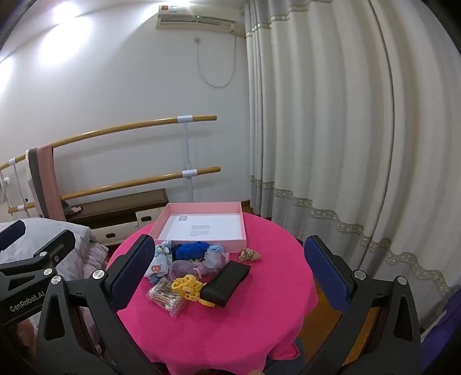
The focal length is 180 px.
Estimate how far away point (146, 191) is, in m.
1.639
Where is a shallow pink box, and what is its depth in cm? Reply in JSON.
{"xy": [201, 225], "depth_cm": 63.2}
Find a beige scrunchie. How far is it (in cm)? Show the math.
Location: (249, 254)
Edge pixels: (239, 254), (260, 254)
Size in the image = 260 − 239 = 21 px
Actual size ≈ 5.5 cm
Depth = focal length × actual size ÷ size in the image = 180 × 5.5 ÷ 21 = 47.1 cm
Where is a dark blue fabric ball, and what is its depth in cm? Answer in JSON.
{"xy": [189, 250], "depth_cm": 42.7}
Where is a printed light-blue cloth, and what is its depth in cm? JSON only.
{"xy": [159, 260], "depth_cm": 36.4}
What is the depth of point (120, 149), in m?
1.376
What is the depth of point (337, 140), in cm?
95.4
